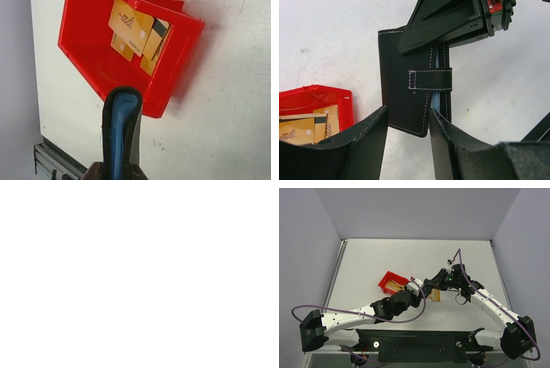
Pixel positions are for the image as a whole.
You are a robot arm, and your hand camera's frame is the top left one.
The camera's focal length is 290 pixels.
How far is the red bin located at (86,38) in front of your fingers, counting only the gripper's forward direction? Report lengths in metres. 0.28 metres
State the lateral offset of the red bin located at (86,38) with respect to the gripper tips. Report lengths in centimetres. left 5 centimetres
